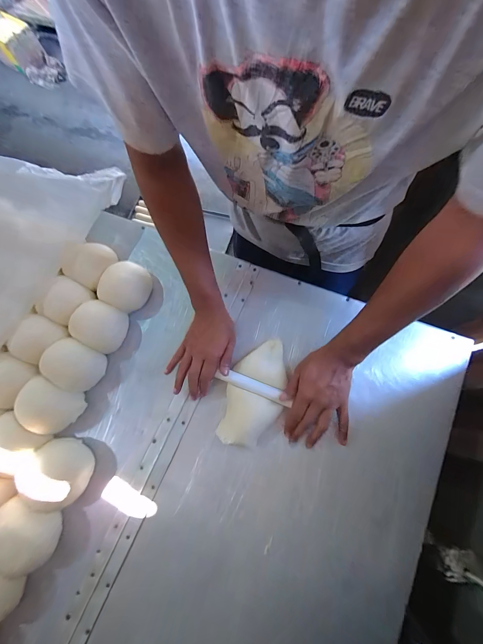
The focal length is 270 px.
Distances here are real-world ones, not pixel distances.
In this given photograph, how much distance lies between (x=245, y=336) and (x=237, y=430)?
170mm

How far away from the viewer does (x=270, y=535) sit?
42.5cm

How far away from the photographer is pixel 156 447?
482 mm

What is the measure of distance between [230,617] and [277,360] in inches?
15.45

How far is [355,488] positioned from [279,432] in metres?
0.15

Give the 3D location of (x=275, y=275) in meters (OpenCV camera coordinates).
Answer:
(0.070, -0.097, 0.554)

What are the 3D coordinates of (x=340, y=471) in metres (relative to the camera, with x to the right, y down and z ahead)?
(0.164, 0.246, 0.439)

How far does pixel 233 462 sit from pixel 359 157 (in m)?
0.47

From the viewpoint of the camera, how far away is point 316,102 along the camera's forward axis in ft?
0.74

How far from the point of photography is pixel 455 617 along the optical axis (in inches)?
18.76

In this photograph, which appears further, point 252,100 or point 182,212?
point 182,212

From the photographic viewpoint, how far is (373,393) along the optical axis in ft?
1.55

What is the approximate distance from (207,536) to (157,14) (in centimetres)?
62.8

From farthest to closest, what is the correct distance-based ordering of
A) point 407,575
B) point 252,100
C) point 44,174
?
point 44,174, point 407,575, point 252,100

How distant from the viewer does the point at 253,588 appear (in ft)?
1.34

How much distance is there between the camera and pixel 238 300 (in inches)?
21.52

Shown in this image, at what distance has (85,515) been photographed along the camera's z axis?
461mm

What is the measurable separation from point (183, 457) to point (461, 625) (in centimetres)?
56.5

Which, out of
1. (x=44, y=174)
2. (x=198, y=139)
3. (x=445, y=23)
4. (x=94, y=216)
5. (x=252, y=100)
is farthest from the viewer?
(x=44, y=174)

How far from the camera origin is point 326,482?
437 millimetres

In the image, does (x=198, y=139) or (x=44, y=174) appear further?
(x=44, y=174)

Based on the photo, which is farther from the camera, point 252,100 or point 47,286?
point 47,286

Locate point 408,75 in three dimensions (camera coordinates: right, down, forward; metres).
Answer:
(0.115, -0.170, 0.184)
